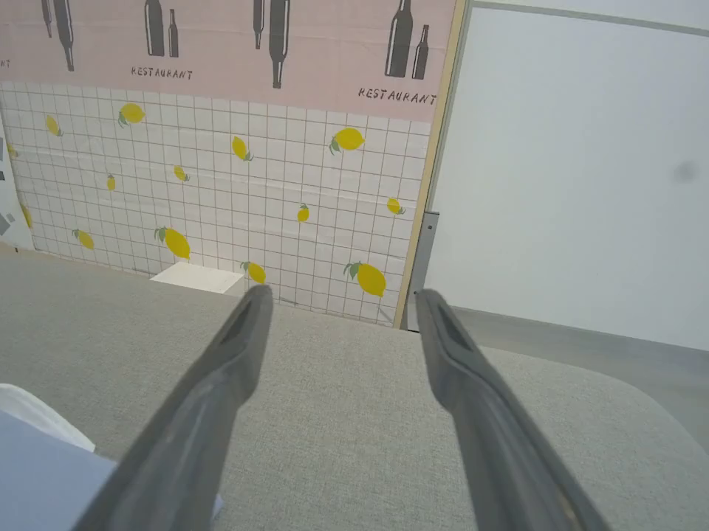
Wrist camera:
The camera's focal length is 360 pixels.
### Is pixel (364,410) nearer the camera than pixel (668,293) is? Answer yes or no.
yes

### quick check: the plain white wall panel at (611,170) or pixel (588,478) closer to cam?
pixel (588,478)

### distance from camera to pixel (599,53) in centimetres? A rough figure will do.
88 cm

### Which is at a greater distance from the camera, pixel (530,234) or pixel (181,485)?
pixel (530,234)

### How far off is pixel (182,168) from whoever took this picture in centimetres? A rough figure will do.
96 cm

